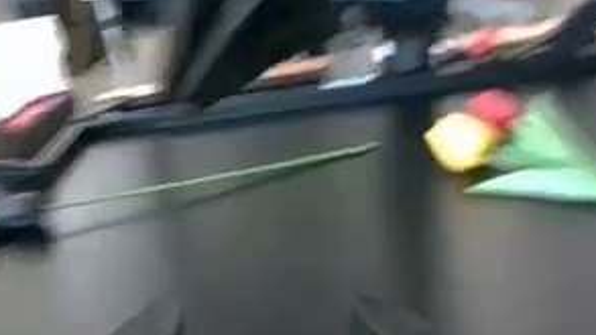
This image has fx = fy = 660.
How far do you reckon the point at x=206, y=224 is from the point at x=344, y=256, in millimeters? 124 millimeters.
Camera distance of the point at x=444, y=124, in millimeters? 540 millimeters.
I'm trying to tell which is farther from the camera, the point at x=206, y=224 or the point at x=1, y=165. The point at x=1, y=165.
Camera-to-point at x=344, y=256 range, in millimeters? 443 millimeters.
In this picture, how far from the camera is the point at x=468, y=333, in millimeters? 358 millimeters.
Depth reading at the point at x=60, y=206, in millimeters? 587 millimeters.
Need depth of the point at x=135, y=143 from the camera. I need it in millimeters. 704 millimeters.
